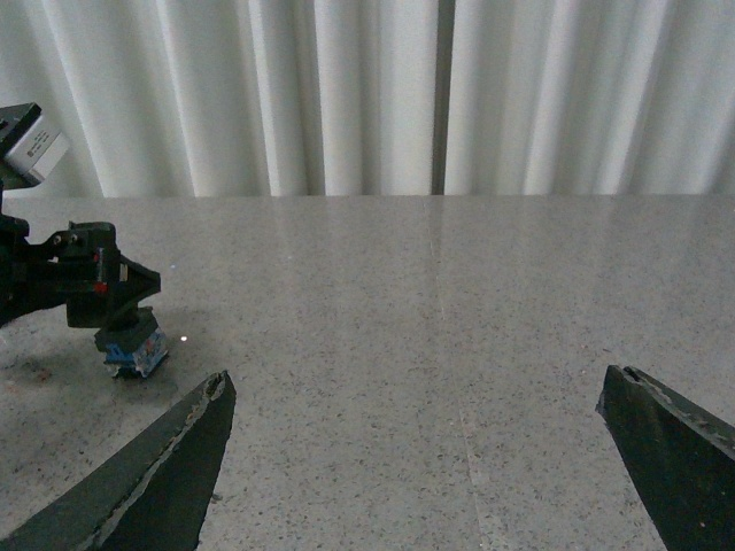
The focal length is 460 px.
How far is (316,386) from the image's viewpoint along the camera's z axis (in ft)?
1.072

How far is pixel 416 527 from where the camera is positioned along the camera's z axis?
23.7cm

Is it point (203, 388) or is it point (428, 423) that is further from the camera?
point (428, 423)

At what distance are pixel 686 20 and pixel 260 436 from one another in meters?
0.703

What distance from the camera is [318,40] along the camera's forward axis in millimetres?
585

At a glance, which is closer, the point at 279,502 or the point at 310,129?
the point at 279,502

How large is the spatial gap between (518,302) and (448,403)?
0.150 m

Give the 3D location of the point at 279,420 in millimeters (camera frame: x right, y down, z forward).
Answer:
(-58, 92, 300)

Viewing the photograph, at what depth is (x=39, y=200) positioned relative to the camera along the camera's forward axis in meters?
0.658

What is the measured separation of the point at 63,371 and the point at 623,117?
71.3cm

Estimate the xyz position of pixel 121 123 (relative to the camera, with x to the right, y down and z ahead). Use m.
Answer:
(-0.348, -0.222, 0.639)

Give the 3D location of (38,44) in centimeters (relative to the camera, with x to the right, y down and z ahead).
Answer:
(-44.0, -31.6, 60.5)

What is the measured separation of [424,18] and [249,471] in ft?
1.818

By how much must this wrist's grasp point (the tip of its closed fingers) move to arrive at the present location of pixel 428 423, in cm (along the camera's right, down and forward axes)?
(3.2, 7.0, 19.6)

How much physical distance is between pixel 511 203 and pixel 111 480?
24.87 inches

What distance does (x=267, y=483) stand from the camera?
0.259 meters

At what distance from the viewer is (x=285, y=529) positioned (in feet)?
0.774

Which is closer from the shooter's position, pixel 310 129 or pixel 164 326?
pixel 164 326

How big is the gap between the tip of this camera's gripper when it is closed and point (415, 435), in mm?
203

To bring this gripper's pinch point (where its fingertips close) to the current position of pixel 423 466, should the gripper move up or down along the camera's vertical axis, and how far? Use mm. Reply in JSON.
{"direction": "down", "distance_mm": 87}

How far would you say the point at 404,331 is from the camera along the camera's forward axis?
1.257ft

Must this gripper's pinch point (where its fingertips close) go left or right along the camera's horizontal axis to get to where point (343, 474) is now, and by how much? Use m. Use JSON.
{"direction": "left", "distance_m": 0.022}

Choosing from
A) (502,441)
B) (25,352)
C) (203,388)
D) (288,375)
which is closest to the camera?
(203,388)

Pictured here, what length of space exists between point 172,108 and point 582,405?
2.060 feet

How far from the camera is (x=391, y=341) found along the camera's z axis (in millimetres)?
371

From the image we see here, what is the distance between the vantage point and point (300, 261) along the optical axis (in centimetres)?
49.1

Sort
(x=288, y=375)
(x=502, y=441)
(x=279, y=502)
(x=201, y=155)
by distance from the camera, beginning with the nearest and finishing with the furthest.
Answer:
(x=279, y=502) < (x=502, y=441) < (x=288, y=375) < (x=201, y=155)
